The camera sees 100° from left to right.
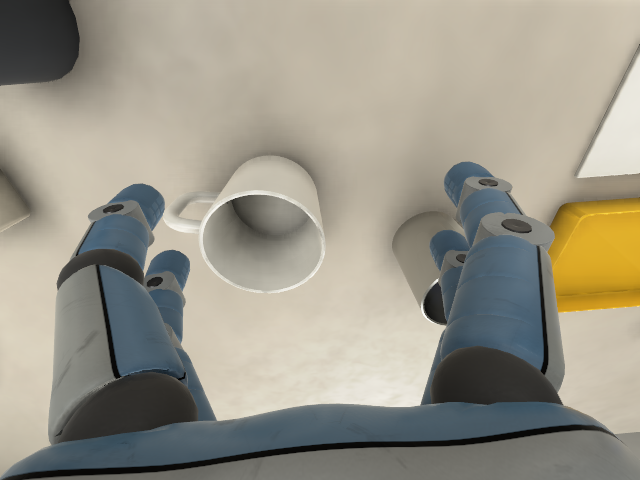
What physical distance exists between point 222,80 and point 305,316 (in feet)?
0.990

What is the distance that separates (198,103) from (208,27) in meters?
0.055

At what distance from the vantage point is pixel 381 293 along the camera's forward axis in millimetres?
371

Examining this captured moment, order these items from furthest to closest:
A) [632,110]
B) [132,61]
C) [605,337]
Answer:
[605,337]
[632,110]
[132,61]

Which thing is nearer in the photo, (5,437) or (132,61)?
(132,61)

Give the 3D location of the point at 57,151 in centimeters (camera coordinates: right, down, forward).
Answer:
(-24.1, -8.1, 24.4)

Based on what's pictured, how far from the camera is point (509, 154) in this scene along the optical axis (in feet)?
0.889

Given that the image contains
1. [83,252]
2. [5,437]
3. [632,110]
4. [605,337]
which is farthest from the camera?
[5,437]

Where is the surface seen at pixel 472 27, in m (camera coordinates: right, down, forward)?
(0.121, -0.169, 0.211)

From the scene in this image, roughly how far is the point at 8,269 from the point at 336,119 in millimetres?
413

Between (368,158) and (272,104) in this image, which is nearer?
(272,104)

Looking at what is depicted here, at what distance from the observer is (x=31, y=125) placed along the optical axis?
23.1cm

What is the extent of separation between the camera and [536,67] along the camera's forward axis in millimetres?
229

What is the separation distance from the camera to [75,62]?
0.209 meters

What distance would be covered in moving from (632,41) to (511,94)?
0.097 meters

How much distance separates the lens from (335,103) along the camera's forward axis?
23.6cm

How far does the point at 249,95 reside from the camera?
228 millimetres

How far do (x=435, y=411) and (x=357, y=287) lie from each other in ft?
1.080

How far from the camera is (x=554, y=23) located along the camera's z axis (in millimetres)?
213

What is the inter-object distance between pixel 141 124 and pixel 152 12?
84 millimetres

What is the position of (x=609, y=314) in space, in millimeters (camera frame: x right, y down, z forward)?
(465, 120, 428)

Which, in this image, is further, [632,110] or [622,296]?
[622,296]

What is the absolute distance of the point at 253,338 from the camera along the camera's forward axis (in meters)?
0.409
